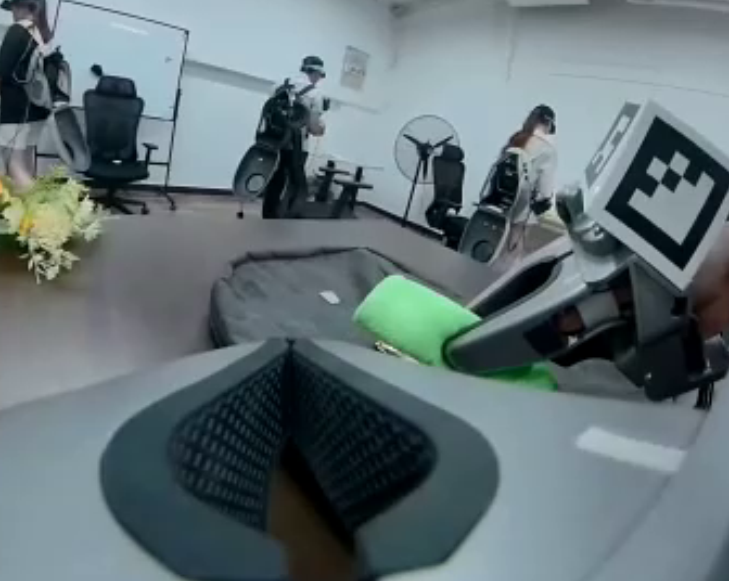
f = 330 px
depth reading for the point at (77, 94) ... 1.59 m
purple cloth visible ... nope
cloth (x, y) ... (421, 319)
